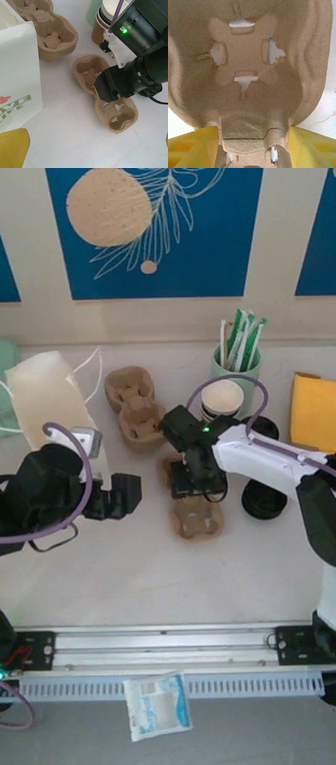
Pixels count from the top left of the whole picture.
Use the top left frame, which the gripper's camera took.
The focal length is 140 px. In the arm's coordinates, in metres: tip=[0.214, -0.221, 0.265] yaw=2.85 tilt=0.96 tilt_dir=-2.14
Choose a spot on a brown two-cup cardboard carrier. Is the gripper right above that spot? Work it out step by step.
Brown two-cup cardboard carrier: at (118, 113)
Spot straight below the gripper: (57, 146)
Gap right in the picture: about 0.154 m
Gap up in the picture: about 0.083 m
Picture right, in the arm's axes = (cos(yaw), sin(yaw)) = (cos(2.85), sin(2.85)) = (-0.958, 0.287)
Picture up, in the arm's axes = (-sin(yaw), cos(yaw)) = (-0.287, -0.958)
Move = gap right * picture right + gap up * picture up = 0.154 * (-0.958, 0.287) + 0.083 * (-0.287, -0.958) = (-0.171, -0.035) m
Target = tip + move = (0.214, -0.221) + (-0.171, -0.035) = (0.043, -0.256) m
Length of the move = sqrt((-0.171)^2 + (-0.035)^2) = 0.175 m
Lined up (within 0.02 m)? 0.175 >= 0.02, so no
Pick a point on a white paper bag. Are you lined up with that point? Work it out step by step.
White paper bag: at (7, 70)
Spot straight below the gripper: (57, 146)
Gap right in the picture: about -0.071 m
Gap up in the picture: about 0.051 m
Picture right, in the arm's axes = (cos(yaw), sin(yaw)) = (cos(2.85), sin(2.85)) = (-0.958, 0.287)
Picture up, in the arm's axes = (-sin(yaw), cos(yaw)) = (-0.287, -0.958)
Move = gap right * picture right + gap up * picture up = -0.071 * (-0.958, 0.287) + 0.051 * (-0.287, -0.958) = (0.053, -0.069) m
Target = tip + move = (0.214, -0.221) + (0.053, -0.069) = (0.267, -0.290) m
Length of the move = sqrt(0.053^2 + (-0.069)^2) = 0.087 m
Lined up (within 0.02 m)? 0.087 >= 0.02, so no
